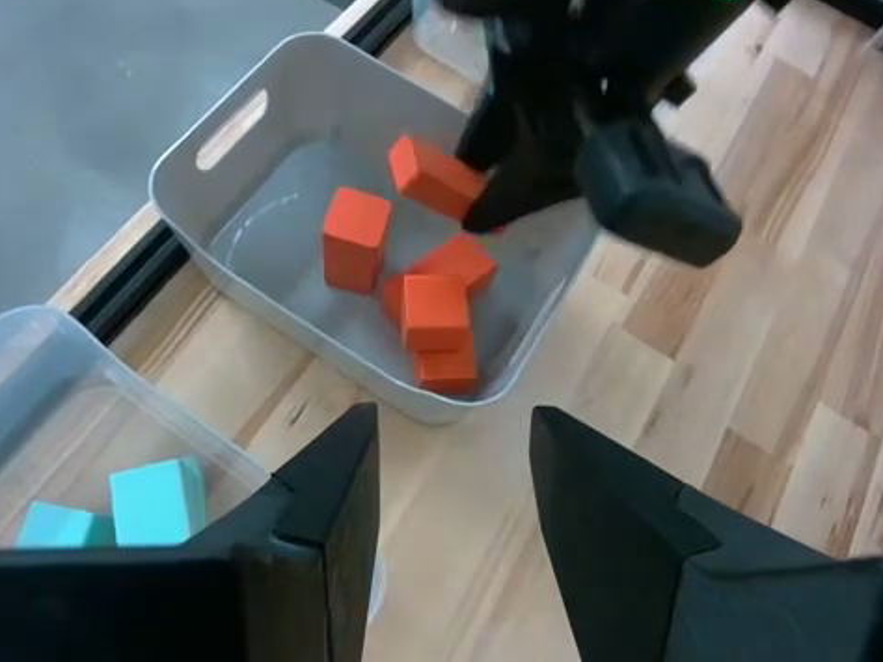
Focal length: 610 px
(1) How far forward must the end effector still travel before its fingertips draw level with the light blue block near (159, 493) in cm? Digits only.
Solution: 12.2
(2) Quick one: depth of the red-orange cube near (353, 224) in cm? Digits only.
Solution: 30.2
(3) Looking at the image, how far left or right of the fingertips is the red-orange cube near (353, 224) in cm? Digits only. Count right as positive.
Solution: -4.3
(4) left shift needed to align gripper with the light blue block near (159, 493)? (Y/N)
Solution: Y.
